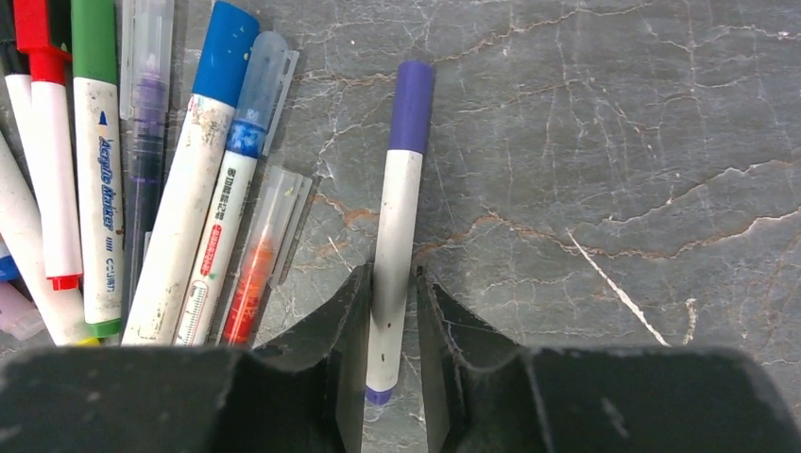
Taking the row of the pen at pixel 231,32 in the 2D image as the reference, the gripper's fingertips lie below it.
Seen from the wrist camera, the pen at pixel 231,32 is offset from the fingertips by 53 millimetres left.
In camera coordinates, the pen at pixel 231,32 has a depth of 134 millimetres.
